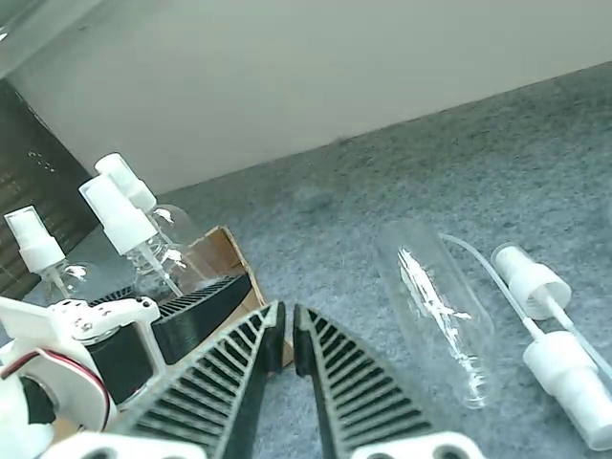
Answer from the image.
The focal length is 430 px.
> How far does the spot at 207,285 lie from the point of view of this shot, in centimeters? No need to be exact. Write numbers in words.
twenty-five centimetres
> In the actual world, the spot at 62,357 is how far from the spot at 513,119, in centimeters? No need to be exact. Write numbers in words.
thirty-five centimetres
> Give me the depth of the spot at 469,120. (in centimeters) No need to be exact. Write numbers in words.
thirty-eight centimetres
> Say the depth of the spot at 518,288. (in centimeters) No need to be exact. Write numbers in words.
twenty-one centimetres
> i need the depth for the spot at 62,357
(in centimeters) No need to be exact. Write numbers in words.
nineteen centimetres
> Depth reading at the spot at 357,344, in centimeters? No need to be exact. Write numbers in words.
eleven centimetres
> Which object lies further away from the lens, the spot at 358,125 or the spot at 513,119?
the spot at 358,125
